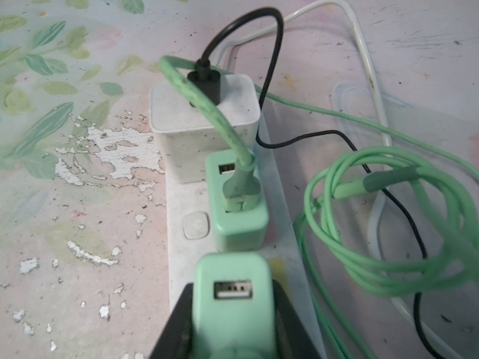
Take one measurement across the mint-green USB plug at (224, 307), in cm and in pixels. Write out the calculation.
True size ≈ 2.5 cm
Edges: (192, 307), (274, 307)
Size in pixels = 274 - 192 = 82 px
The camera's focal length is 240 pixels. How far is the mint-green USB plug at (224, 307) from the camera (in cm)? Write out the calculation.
Distance = focal length * true size / size in pixels = 240 * 2.5 / 82 = 7.3 cm
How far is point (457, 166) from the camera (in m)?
0.206
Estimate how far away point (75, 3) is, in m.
0.307
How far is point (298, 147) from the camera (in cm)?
21.2
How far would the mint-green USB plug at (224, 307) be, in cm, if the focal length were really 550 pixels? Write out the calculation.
Distance = focal length * true size / size in pixels = 550 * 2.5 / 82 = 16.8 cm
